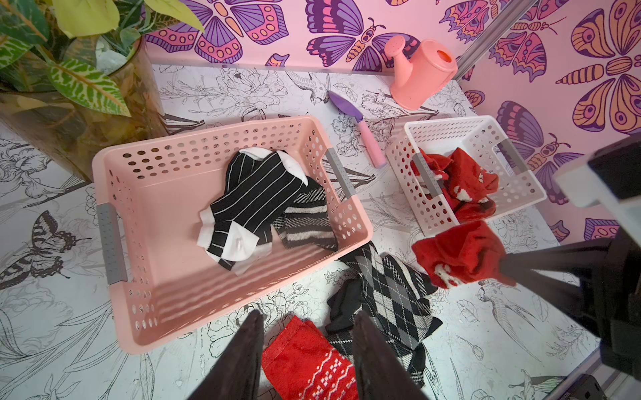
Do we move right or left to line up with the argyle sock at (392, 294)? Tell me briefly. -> Right.
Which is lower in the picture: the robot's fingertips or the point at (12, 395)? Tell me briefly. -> The point at (12, 395) is lower in the picture.
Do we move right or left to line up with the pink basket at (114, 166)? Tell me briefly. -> Left.
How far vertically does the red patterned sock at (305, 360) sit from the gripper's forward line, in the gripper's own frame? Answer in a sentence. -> The red patterned sock at (305, 360) is 0.202 meters down.
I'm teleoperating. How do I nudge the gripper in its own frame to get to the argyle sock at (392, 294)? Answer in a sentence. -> Using the gripper's own axes, the move from the fingertips to the argyle sock at (392, 294) is 0.127 meters right, 0.194 meters down and 0.181 meters forward.
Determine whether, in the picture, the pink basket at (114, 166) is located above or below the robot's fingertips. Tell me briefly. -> In the picture, the pink basket at (114, 166) is above the robot's fingertips.
